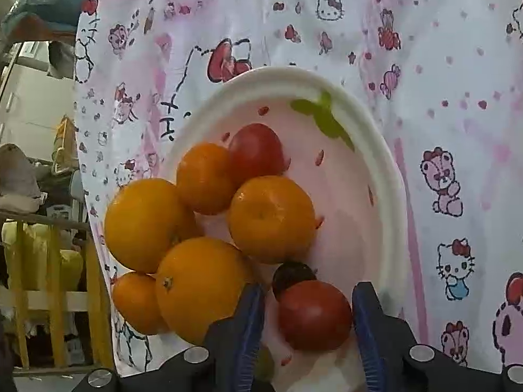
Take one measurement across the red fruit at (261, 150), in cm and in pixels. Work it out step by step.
Real size ≈ 3.0 cm
Edges: (229, 159), (281, 145)
Size in pixels = √((281 - 229)² + (159 - 145)²) = 54 px
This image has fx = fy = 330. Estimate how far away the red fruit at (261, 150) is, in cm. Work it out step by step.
Distance from the camera = focal length × real size / size in pixels = 330 × 3.0 / 54 = 18.3 cm
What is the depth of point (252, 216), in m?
0.151
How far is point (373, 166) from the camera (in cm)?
13.1
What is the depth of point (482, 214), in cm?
11.4
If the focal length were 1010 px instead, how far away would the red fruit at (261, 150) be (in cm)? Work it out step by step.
Distance from the camera = focal length × real size / size in pixels = 1010 × 3.0 / 54 = 56.1 cm
